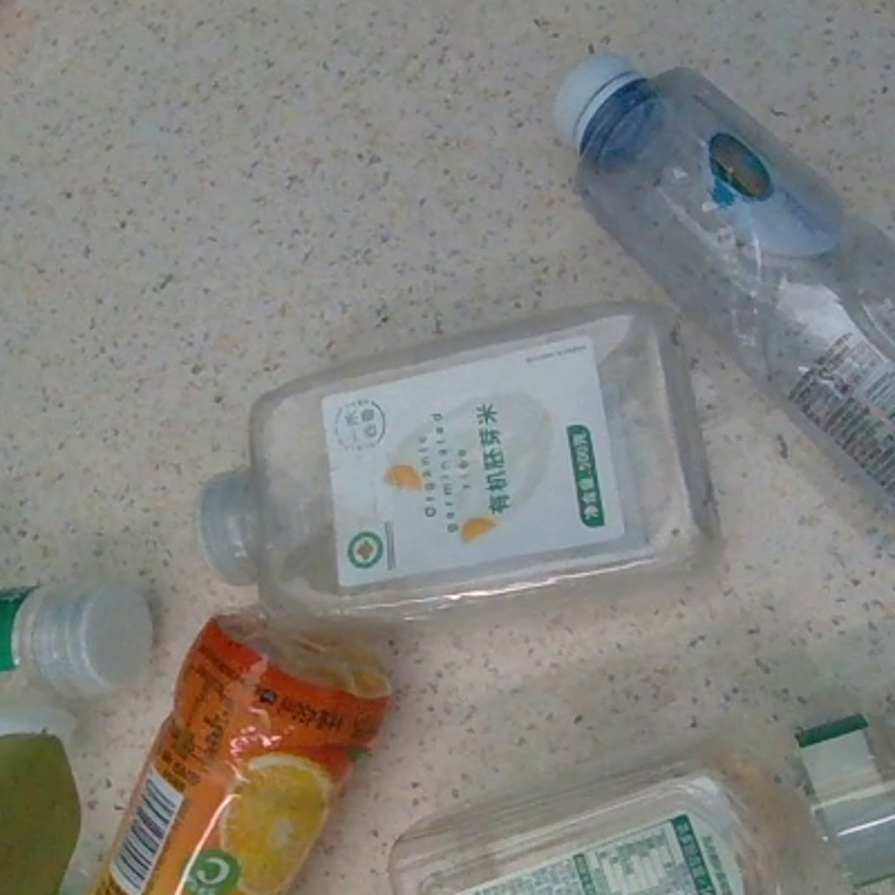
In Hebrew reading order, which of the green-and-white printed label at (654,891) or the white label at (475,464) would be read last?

the white label

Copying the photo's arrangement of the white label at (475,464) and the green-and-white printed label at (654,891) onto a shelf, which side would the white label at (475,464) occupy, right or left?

left

